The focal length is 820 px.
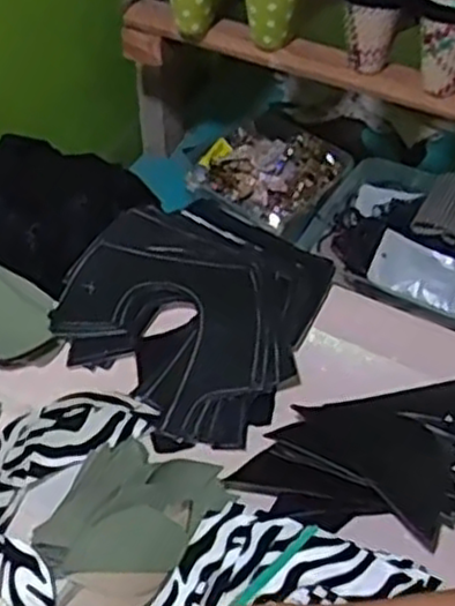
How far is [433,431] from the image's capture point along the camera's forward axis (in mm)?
662

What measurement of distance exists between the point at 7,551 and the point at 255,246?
1.157 ft

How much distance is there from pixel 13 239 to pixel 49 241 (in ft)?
0.11

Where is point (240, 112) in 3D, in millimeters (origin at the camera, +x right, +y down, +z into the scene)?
(18, -286, 1246)

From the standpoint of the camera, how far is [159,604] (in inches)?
22.53

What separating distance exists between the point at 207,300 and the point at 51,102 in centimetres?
44.1

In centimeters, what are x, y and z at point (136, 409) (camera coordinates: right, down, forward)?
(-7.6, 8.9, 67.8)

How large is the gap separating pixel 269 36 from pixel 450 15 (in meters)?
0.18

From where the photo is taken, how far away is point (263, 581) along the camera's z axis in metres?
0.57

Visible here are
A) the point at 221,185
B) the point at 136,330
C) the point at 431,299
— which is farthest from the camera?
the point at 221,185

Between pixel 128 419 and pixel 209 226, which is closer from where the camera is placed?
pixel 128 419

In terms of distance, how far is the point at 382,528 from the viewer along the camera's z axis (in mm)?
614

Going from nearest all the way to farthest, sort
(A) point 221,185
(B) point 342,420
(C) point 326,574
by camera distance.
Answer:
(C) point 326,574
(B) point 342,420
(A) point 221,185

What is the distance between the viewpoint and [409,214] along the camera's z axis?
0.98 metres

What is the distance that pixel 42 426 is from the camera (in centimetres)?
66.1

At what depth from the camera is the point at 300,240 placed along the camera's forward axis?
949 millimetres

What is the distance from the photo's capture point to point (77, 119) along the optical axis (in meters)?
1.06

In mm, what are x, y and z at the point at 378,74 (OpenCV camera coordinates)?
(139, -212, 784)

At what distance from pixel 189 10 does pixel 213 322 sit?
1.050 feet

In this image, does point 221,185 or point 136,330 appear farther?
point 221,185

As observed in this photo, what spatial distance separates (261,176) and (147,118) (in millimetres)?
202

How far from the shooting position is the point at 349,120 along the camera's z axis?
45.71 inches

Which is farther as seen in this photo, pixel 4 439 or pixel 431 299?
pixel 431 299
